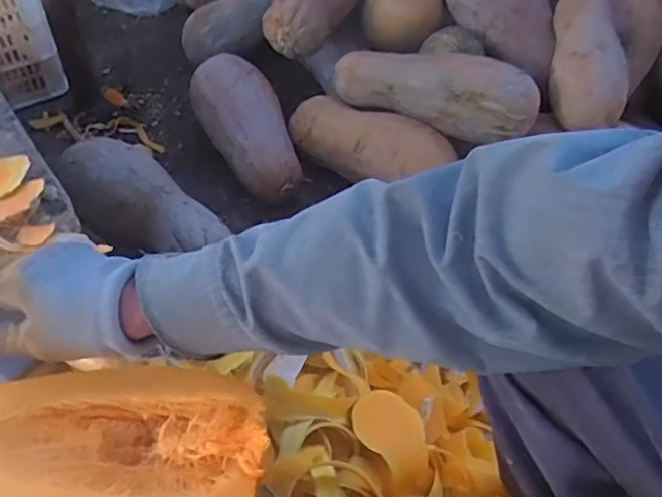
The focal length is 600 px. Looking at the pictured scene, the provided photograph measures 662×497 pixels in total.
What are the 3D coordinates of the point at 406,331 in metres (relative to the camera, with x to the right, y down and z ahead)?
(0.051, 0.056, 0.400)

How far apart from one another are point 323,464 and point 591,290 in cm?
38.2

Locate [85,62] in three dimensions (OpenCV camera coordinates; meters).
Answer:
(-0.514, -0.388, 1.250)

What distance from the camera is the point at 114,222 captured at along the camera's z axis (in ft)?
3.55

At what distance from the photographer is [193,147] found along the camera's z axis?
1.27 metres

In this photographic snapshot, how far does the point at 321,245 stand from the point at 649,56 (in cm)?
104.0

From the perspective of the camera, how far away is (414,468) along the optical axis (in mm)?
634

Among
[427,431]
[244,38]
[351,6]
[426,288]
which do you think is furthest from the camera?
[244,38]

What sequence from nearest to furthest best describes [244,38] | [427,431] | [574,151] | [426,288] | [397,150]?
1. [574,151]
2. [426,288]
3. [427,431]
4. [397,150]
5. [244,38]

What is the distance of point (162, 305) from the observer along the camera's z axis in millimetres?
417

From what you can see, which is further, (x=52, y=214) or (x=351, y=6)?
(x=351, y=6)

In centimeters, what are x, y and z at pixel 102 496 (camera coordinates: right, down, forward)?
(-15.0, 16.3, 39.2)

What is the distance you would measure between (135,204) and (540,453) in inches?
30.60

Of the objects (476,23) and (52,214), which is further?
(476,23)

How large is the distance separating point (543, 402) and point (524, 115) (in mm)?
698

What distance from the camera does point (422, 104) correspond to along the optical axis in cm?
109.5

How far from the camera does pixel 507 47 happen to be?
120.8cm

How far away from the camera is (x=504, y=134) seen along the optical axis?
1.04 metres

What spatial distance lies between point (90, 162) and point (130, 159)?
0.07 meters

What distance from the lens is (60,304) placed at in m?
0.41

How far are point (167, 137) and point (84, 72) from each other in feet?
0.71

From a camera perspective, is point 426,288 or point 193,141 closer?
point 426,288

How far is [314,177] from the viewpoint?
119.9 cm
